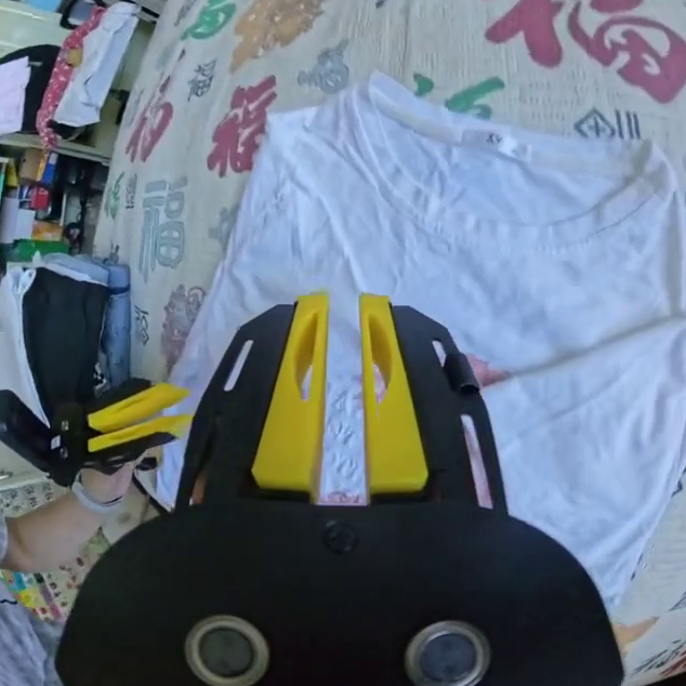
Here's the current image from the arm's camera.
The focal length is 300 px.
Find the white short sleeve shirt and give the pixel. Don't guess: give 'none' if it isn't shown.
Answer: 495,231
